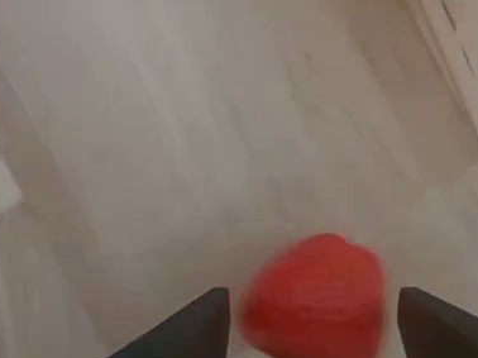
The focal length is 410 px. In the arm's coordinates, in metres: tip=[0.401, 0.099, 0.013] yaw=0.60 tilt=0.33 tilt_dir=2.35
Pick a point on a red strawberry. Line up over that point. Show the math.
Red strawberry: pixel (312, 308)
Spot straight below the gripper: (320, 299)
Gap right in the picture ≈ -0.003 m
Gap up in the picture ≈ -0.002 m
Picture right, in the arm's axes = (cos(yaw), sin(yaw)) = (cos(0.60), sin(0.60)) = (0.825, 0.565)
Picture up, in the arm's axes = (-sin(yaw), cos(yaw)) = (-0.565, 0.825)
Move = gap right × picture right + gap up × picture up = -0.003 × (0.825, 0.565) + (-0.002) × (-0.565, 0.825) = (-0.001, -0.003) m
Goal = tip + move = (0.401, 0.099) + (-0.001, -0.003) = (0.400, 0.096) m
Length of the move = √((-0.001)² + (-0.003)²) = 0.003 m
Lined up already (within 0.02 m)? 0.003 < 0.02, so yes
